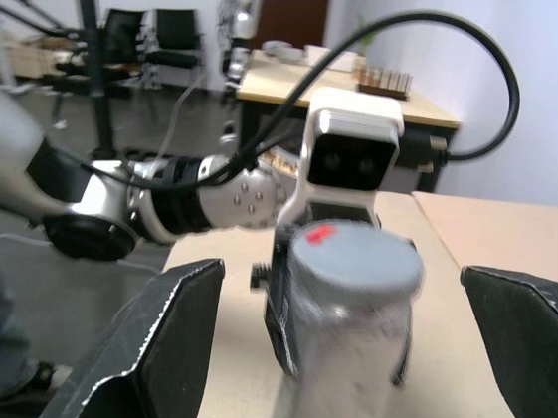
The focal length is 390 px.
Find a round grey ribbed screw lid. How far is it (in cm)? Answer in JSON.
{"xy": [348, 263], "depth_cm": 13.1}
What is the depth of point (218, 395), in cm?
31.7
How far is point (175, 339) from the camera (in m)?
0.07
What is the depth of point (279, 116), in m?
0.20
